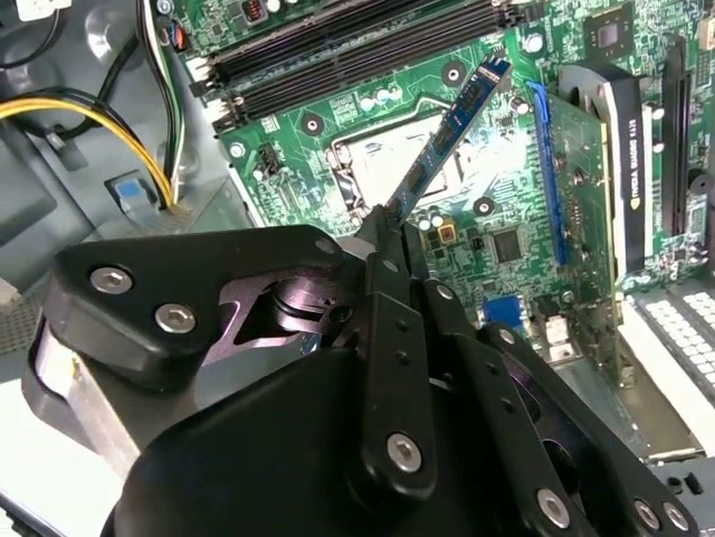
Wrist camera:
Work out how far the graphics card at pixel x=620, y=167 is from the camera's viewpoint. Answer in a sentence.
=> From where the picture was taken, the graphics card at pixel x=620, y=167 is about 166 millimeters away.
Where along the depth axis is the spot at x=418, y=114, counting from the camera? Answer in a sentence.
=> Along the camera's viewing axis, the spot at x=418, y=114 is 227 millimeters out.
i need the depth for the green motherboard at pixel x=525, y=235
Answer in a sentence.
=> The green motherboard at pixel x=525, y=235 sits 263 millimeters from the camera.
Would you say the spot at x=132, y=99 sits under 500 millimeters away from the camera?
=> Yes.
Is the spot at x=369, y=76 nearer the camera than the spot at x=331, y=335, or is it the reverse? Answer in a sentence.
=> Of the spot at x=369, y=76 and the spot at x=331, y=335, the one in front from the camera's view is the spot at x=331, y=335.
